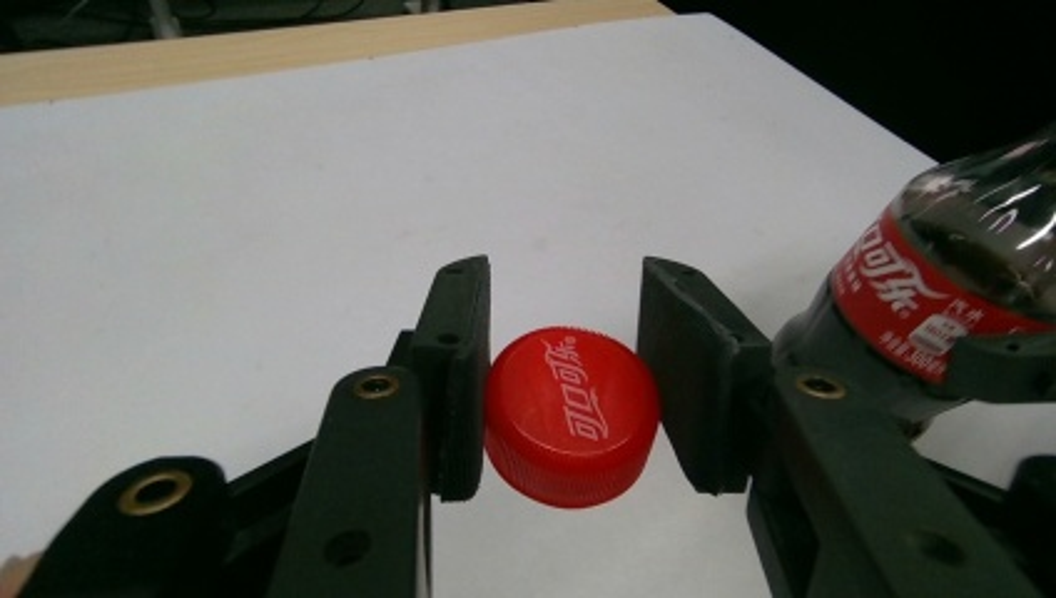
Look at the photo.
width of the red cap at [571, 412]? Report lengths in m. I'd say 0.03 metres.
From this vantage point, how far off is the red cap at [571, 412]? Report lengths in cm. 8 centimetres, roughly.
